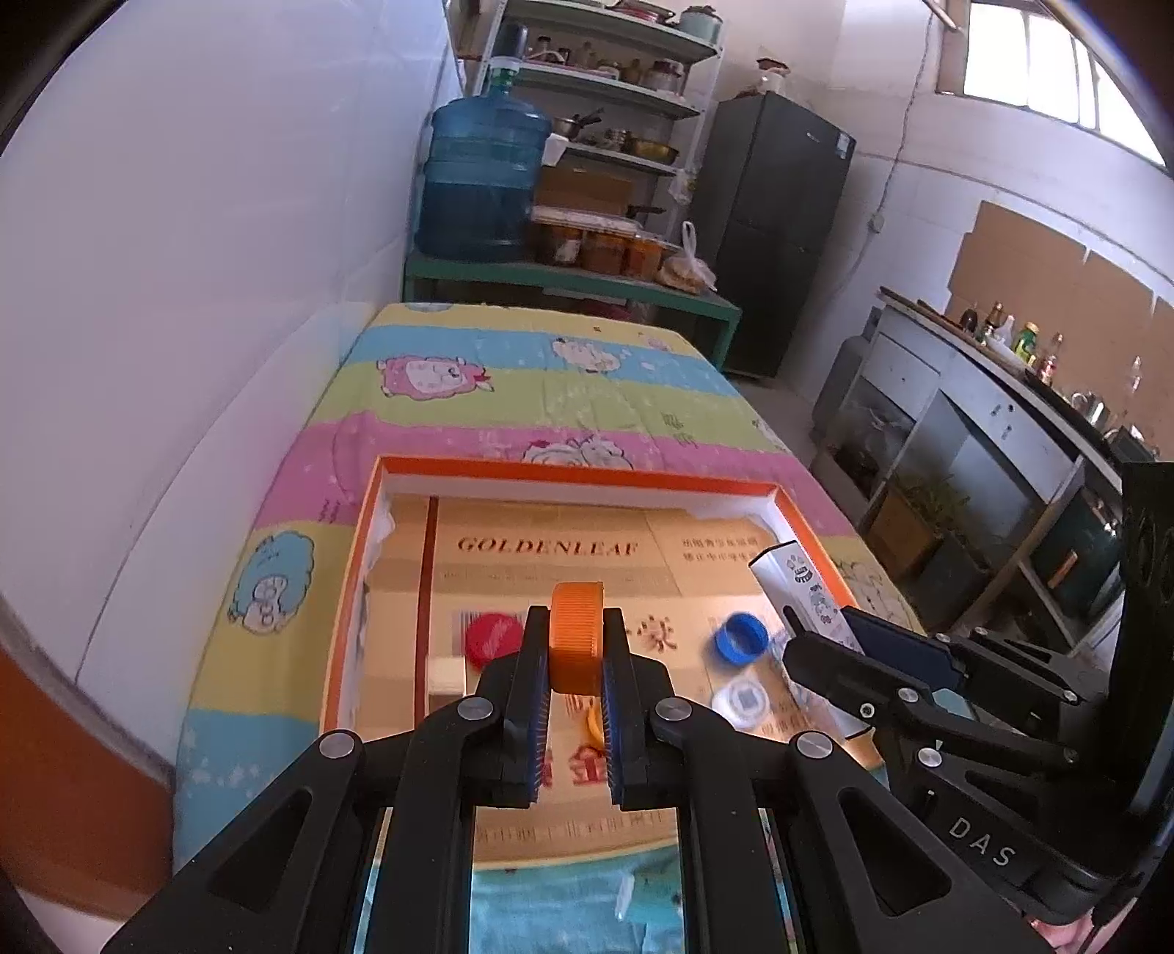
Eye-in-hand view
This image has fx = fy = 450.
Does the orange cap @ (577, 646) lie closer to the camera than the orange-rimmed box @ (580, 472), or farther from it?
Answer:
closer
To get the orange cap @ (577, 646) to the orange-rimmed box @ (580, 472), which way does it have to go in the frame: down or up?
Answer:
up
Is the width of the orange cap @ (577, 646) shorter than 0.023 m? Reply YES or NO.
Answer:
YES
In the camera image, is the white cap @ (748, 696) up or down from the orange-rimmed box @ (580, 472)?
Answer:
down
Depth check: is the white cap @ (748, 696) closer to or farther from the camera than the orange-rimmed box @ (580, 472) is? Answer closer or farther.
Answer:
closer
